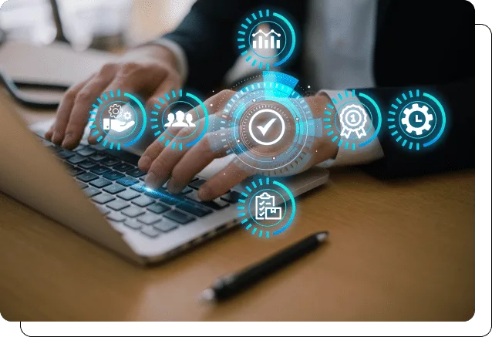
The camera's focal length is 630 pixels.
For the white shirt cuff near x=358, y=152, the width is 9 centimetres.
